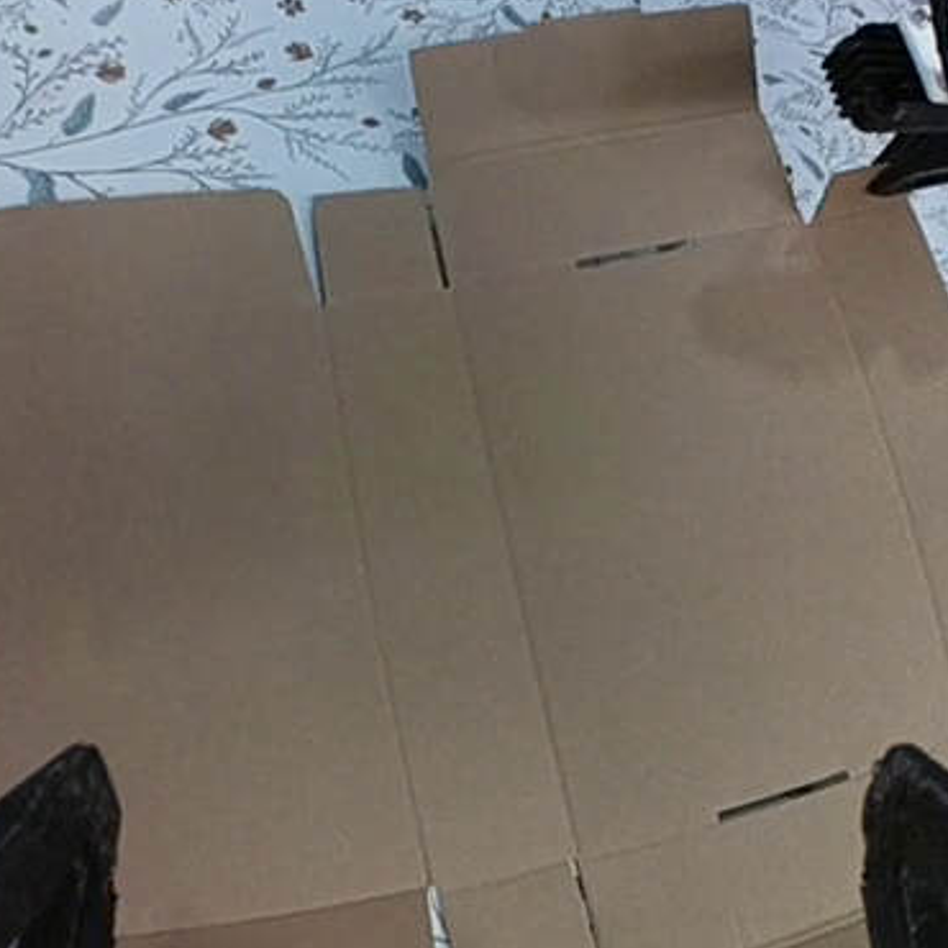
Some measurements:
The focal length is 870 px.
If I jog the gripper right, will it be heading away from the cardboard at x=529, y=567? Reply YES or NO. NO
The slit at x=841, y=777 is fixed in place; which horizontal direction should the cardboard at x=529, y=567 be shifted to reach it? right
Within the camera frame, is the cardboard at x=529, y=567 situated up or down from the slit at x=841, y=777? up
